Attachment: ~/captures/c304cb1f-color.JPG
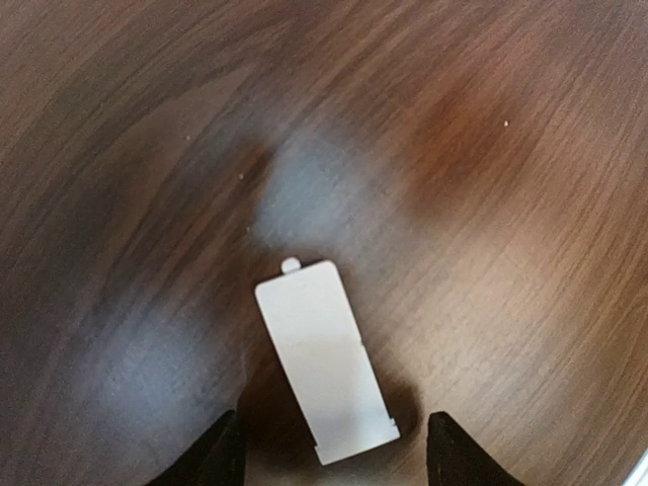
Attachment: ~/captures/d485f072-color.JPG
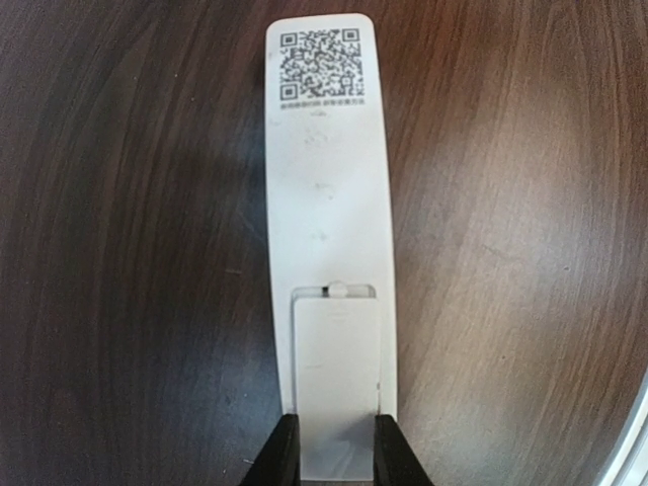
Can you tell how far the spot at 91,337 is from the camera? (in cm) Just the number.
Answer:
12.1
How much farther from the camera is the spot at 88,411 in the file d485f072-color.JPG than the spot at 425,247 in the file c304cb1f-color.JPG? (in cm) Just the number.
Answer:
2.1
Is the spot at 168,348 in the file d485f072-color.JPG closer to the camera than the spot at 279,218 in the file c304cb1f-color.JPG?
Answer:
no
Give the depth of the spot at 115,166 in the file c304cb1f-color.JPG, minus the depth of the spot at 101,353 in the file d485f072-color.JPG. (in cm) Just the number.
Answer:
-2.8
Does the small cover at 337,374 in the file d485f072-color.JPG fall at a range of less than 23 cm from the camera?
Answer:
yes
